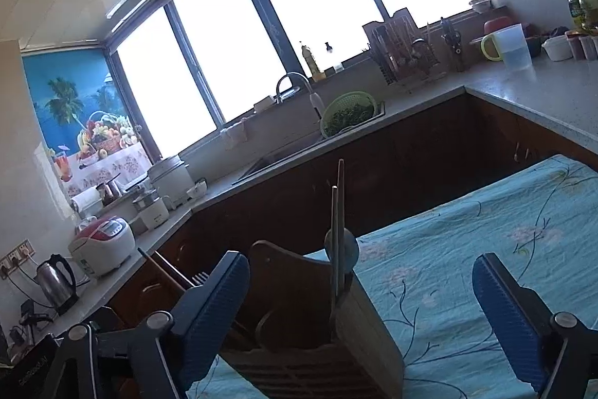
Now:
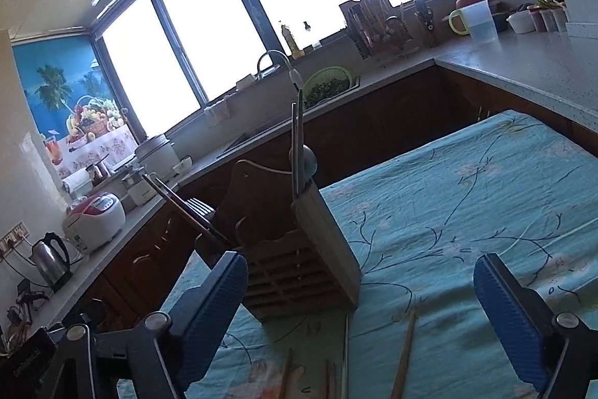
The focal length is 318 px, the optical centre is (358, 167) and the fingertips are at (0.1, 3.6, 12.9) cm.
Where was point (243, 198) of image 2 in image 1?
[266, 289]
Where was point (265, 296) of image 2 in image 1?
[291, 393]
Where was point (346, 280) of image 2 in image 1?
[389, 382]
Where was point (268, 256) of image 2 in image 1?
[297, 364]
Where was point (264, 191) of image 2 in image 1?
[291, 284]
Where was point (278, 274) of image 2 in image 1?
[309, 378]
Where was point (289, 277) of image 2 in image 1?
[322, 383]
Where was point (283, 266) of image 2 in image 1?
[315, 373]
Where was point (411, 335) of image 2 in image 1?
out of view
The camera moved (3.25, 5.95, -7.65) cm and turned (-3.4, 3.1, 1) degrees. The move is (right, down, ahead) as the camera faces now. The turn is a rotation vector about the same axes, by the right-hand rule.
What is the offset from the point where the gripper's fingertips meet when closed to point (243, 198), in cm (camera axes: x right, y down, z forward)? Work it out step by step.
In image 1: (266, 289)
Lens distortion: too large to triangulate
Estimated depth ≈ 35.4 cm
Right of the camera ≈ -13.5 cm
Down from the camera ≈ 3.7 cm
Offset = (right, down, depth) - fingertips = (-13.5, 3.7, 35.4) - (0.1, 3.6, 12.9) = (-13.6, 0.1, 22.5) cm
Between the fingers? no
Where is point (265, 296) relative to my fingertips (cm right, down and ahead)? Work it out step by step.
In image 1: (291, 393)
Lens distortion: too large to triangulate
Estimated depth ≈ 33.8 cm
Right of the camera ≈ -10.8 cm
Down from the camera ≈ 15.1 cm
Offset = (right, down, depth) - fingertips = (-10.8, 15.1, 33.8) - (0.1, 3.6, 12.9) = (-10.9, 11.5, 20.9) cm
Between the fingers? no
